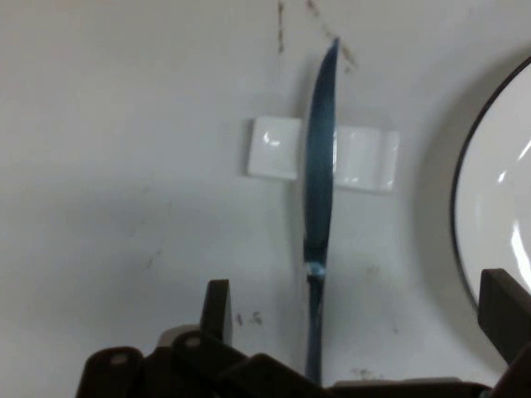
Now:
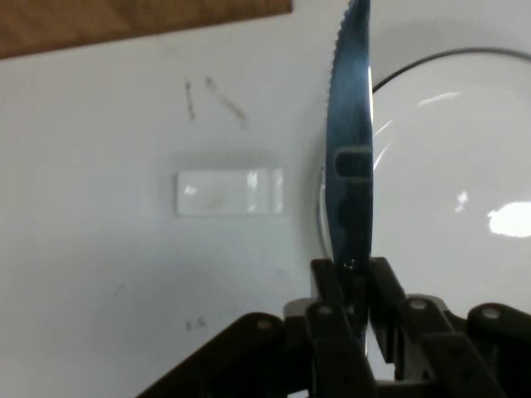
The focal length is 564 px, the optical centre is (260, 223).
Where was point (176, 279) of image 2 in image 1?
[230, 258]
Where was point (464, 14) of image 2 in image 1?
out of view
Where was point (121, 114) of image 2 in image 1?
[188, 33]
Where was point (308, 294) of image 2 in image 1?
[406, 304]
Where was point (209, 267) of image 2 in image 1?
[277, 249]
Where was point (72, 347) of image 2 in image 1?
[84, 324]
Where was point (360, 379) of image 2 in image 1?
on the gripper
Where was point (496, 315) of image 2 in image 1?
out of view
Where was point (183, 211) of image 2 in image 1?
[256, 171]
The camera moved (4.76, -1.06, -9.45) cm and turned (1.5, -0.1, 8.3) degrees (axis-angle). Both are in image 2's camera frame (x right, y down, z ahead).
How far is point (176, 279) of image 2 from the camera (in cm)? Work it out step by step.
Match in image 1: (230, 258)
Lens distortion: small
With the camera's turn undone = (230, 258) rotated by (-1.5, 0.1, -8.3) degrees = (237, 277)
Parallax in x = 237 − 176 = 61 px
Pixels from centre = 237 − 260 = -23 px
Depth = (focal length × move right − pixels from centre × move ahead) ÷ parallax = (564 × 4.76 − (-23) × (-9.45)) ÷ 61 = (2684.64 − 217.35) ÷ 61 = 2467.29 ÷ 61 = 40.4 cm
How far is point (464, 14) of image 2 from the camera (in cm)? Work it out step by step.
Match in image 1: out of view, so can't triangulate
Depth by eye ≈ 37.5 cm
